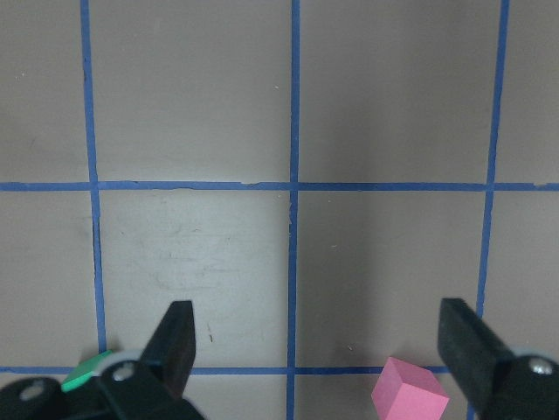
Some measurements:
The spot at pixel column 525, row 58 appears at a camera distance of 477 millimetres.
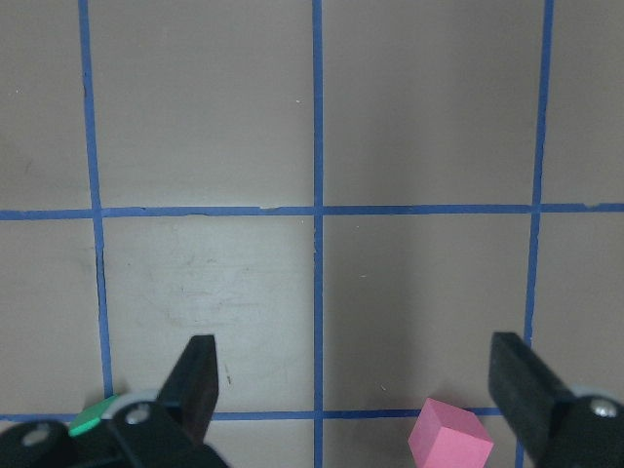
The spot at pixel column 416, row 168 appears at a camera distance of 491 millimetres.
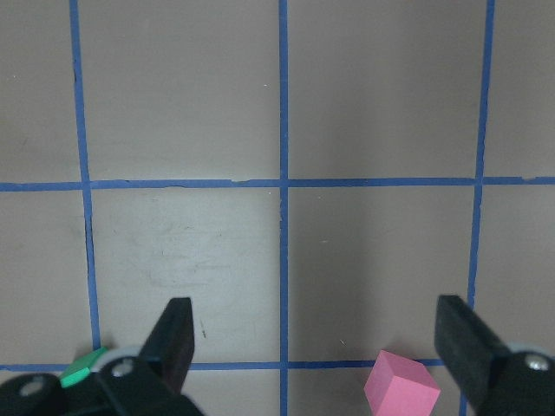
The spot at pixel column 299, row 21 appears at a camera distance of 466 millimetres.
